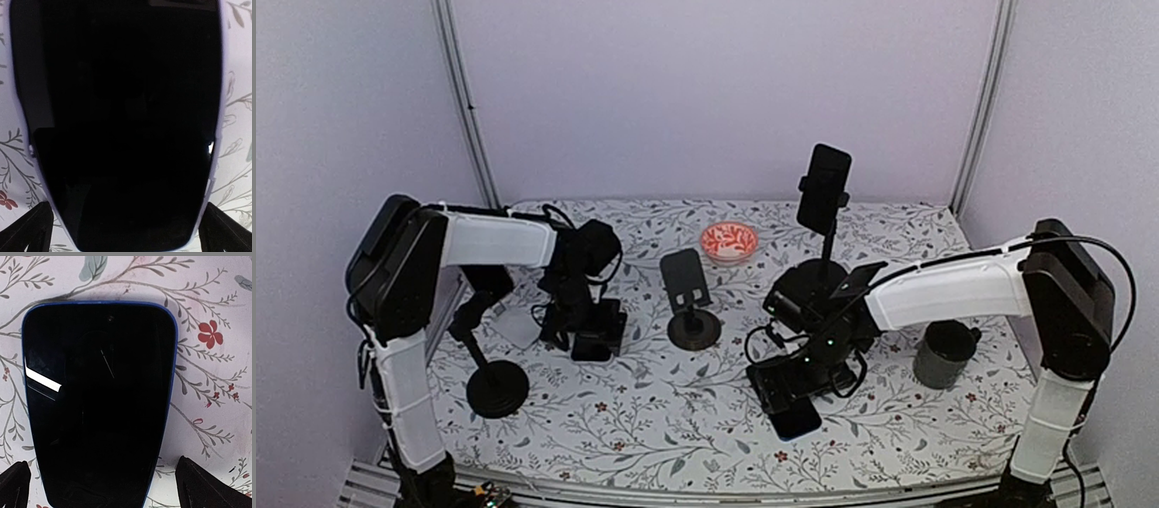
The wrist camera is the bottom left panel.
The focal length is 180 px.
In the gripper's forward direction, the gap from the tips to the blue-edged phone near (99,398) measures 0.008 m.
